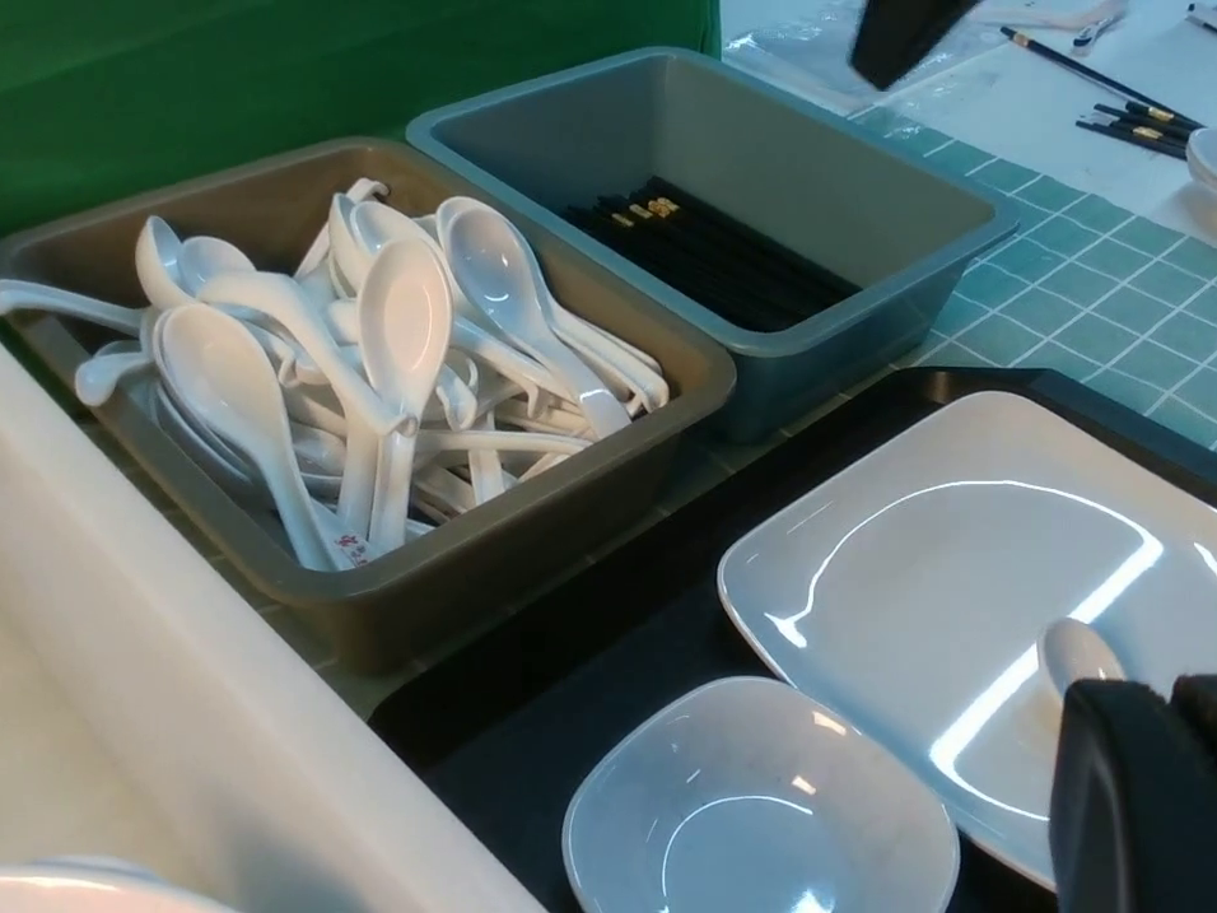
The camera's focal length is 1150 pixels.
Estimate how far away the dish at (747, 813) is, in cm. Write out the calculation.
True span: about 13.1 cm
Edge pixels: (573, 797), (935, 797)
Apparent span = 935 - 573 = 362 px
Depth = focal length * true span / apparent span = 1150 * 13.1 / 362 = 41.6 cm
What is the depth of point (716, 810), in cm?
44.0
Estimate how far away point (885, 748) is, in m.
0.435
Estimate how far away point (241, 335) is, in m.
0.505
